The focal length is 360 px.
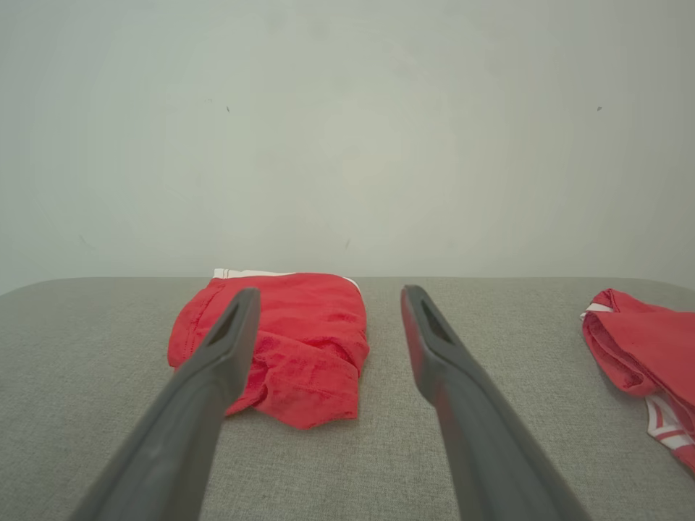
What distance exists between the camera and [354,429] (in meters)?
0.24

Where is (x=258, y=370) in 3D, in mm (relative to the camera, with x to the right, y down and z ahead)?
(-64, 79, 249)

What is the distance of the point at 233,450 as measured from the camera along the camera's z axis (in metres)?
0.23

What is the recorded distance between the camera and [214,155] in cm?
64.2

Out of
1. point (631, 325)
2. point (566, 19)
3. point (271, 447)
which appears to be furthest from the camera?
point (566, 19)

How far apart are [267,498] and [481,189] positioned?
52.7 cm

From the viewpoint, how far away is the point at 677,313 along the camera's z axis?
29.6 centimetres

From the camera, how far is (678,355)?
0.25 metres

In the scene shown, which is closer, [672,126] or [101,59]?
[672,126]

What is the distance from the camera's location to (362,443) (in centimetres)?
23.2

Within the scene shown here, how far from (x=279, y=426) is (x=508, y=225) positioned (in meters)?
0.50

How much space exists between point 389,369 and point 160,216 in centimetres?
60.7

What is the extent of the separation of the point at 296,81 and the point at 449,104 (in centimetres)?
24.0

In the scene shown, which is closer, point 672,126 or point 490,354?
point 490,354

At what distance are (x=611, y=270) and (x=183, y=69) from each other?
0.79 m

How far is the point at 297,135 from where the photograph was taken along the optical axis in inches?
23.76

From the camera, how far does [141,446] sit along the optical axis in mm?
58

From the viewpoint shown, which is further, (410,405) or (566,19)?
(566,19)

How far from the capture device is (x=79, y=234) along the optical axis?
0.76 meters

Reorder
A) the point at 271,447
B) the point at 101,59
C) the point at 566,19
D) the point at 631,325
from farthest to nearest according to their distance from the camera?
the point at 101,59
the point at 566,19
the point at 631,325
the point at 271,447

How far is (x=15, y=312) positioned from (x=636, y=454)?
71.6cm

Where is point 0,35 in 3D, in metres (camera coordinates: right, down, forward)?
(-0.642, -0.419, 0.637)

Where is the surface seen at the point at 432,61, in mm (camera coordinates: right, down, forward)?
(124, -289, 533)
